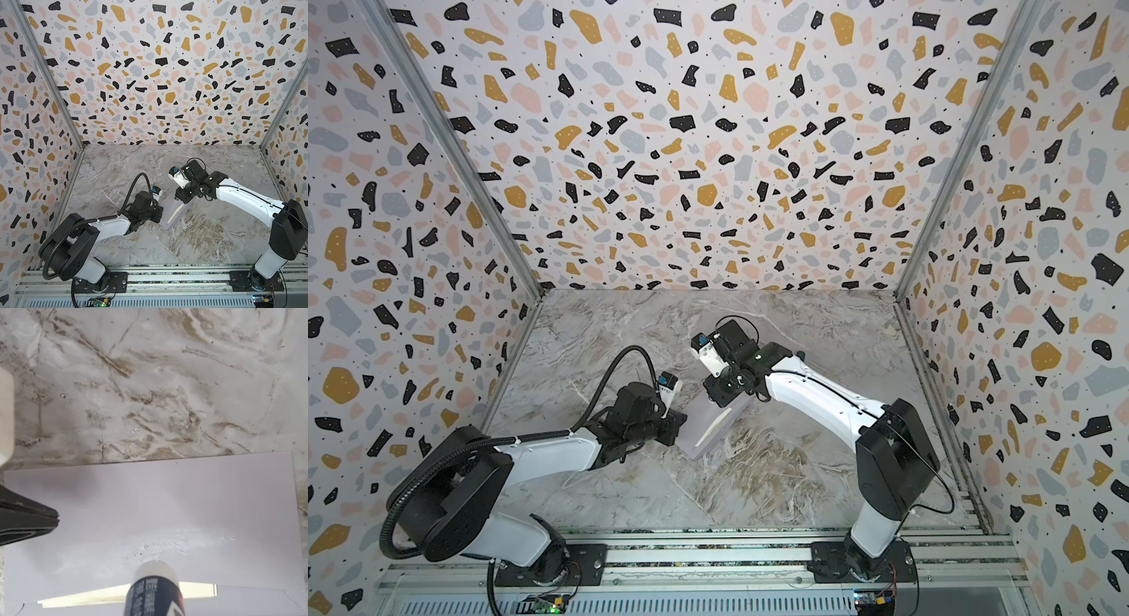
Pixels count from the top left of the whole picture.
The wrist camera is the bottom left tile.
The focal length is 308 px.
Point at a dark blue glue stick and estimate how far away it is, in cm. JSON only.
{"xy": [155, 608], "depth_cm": 10.9}
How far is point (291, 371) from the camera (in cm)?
23.7
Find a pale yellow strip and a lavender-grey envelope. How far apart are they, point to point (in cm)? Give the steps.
Pale yellow strip: at (82, 598), depth ≈ 22.8 cm
Lavender-grey envelope: at (148, 505), depth ≈ 23.2 cm
Offset across the image ≈ 8.1 cm
Depth offset = 23.2 - 22.8 = 0.4 cm
Straight-line distance = √(offset across the image² + depth offset²) = √(8.1² + 0.4²) = 8.1 cm
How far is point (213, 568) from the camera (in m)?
0.23
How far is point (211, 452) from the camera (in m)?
0.23
